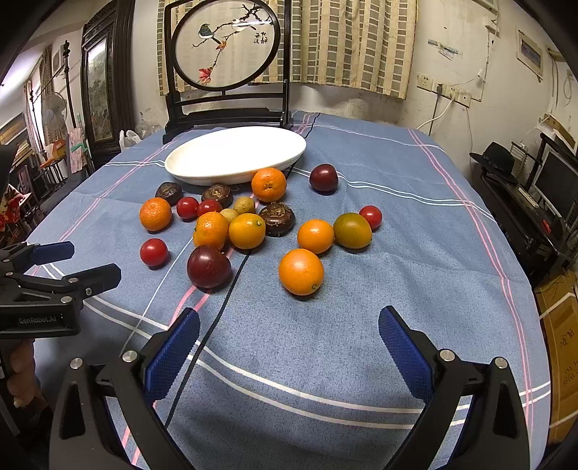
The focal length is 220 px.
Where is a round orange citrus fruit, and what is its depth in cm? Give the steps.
Location: (300, 266)
Edges: (286, 253), (315, 290)
Apparent size = √((315 − 286)² + (290 − 253)²) = 47 px
Real size ≈ 3.8 cm
Distance = focal length × real size ÷ apparent size = 220 × 3.8 ÷ 47 = 17.8 cm
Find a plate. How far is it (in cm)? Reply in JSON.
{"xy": [227, 156], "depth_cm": 39.6}
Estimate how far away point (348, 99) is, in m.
0.97
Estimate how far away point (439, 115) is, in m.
0.85
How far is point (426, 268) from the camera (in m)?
0.20
